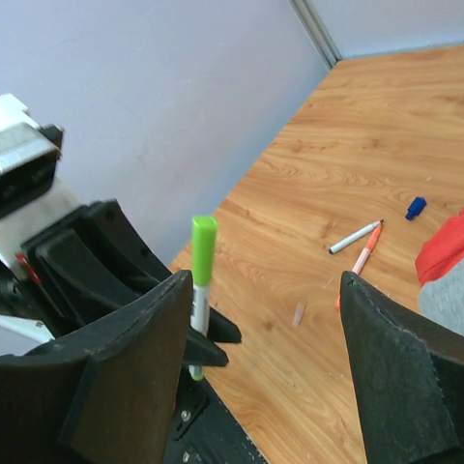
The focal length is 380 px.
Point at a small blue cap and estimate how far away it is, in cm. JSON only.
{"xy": [419, 203], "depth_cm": 49.1}
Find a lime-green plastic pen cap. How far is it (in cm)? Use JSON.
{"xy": [204, 224], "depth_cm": 17.6}
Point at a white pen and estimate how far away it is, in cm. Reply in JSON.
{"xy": [359, 234], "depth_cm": 52.6}
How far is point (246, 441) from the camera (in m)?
0.441
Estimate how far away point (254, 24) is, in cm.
82.5
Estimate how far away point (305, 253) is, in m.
0.575
